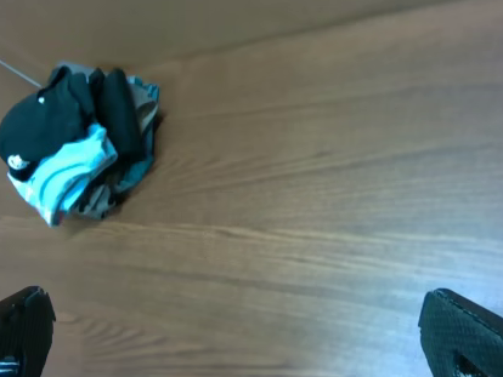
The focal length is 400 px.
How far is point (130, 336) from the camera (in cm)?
57.2
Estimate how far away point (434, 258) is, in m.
0.441
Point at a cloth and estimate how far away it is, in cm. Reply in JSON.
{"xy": [46, 121], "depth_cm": 63.7}
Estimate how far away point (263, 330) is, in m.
0.490
